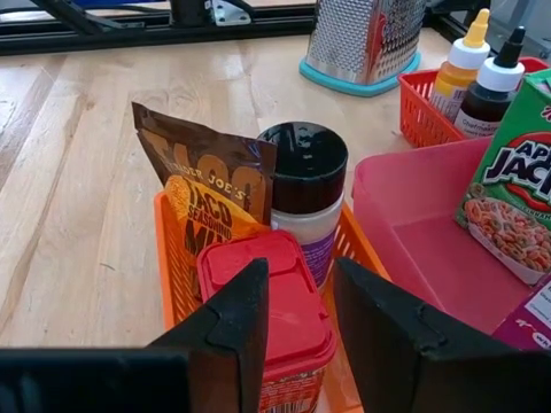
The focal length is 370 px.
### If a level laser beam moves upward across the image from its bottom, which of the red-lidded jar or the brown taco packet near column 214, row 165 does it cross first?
The red-lidded jar

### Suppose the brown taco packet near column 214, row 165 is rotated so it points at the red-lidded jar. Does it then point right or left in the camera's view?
Right

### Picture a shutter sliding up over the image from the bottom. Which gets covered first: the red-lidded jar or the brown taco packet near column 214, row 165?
The red-lidded jar

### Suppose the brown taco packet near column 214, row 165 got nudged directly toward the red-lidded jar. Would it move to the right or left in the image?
Right

